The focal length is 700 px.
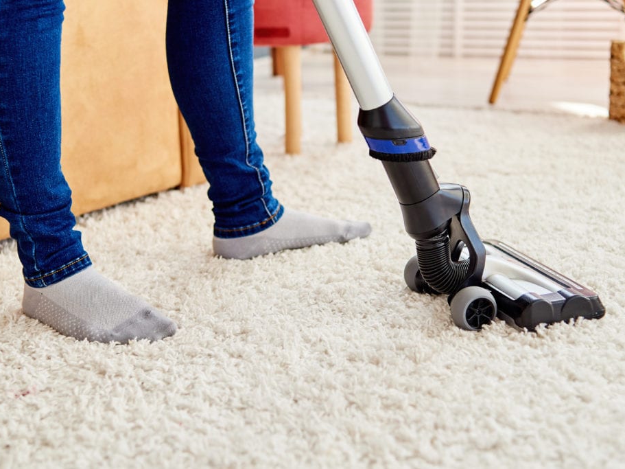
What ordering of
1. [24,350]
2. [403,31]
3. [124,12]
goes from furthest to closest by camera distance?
[403,31]
[124,12]
[24,350]

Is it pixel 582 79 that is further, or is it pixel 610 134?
pixel 582 79

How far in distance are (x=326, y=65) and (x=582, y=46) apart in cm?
118

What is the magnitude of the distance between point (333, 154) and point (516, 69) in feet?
5.55

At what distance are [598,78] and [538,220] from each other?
1.84 metres

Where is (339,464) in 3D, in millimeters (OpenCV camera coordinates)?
(21, 179, 545)

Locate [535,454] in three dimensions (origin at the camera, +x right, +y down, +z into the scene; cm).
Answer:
(17, 17, 55)

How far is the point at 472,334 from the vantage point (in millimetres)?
742

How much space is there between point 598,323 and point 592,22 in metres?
2.85

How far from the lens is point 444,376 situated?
66cm

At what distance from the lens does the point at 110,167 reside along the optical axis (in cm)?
122

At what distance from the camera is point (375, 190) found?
1.33 meters

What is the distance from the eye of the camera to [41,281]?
776mm

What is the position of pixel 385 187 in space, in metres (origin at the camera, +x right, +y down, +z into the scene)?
(0.14, -0.09, 1.35)

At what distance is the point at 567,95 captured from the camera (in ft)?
7.56

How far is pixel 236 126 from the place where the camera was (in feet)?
3.07

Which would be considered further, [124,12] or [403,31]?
[403,31]

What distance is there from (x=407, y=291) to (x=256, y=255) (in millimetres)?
244

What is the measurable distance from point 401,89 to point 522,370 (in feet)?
6.51

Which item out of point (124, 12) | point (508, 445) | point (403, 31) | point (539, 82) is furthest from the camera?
point (403, 31)

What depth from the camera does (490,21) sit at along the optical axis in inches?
137

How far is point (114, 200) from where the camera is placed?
1247 millimetres

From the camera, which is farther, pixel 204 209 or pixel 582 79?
pixel 582 79
